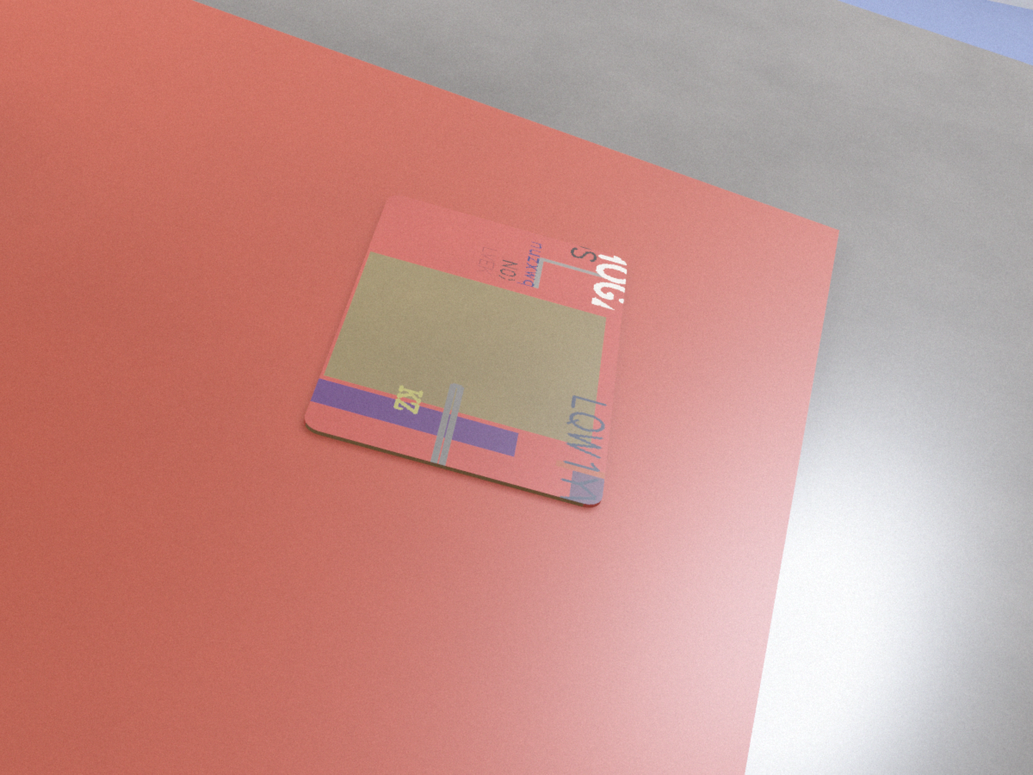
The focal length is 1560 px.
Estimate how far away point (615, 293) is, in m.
0.329
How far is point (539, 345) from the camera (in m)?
0.306
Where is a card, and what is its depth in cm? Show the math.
Location: (478, 352)
Endpoints: (344, 310), (614, 384)
Span in pixels = sqrt((614 - 344)**2 + (384 - 310)**2) = 280 px
Real span ~ 5.4 cm
Depth = focal length * real span / span in pixels = 1560 * 5.4 / 280 = 30.1 cm
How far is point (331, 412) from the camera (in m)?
0.273
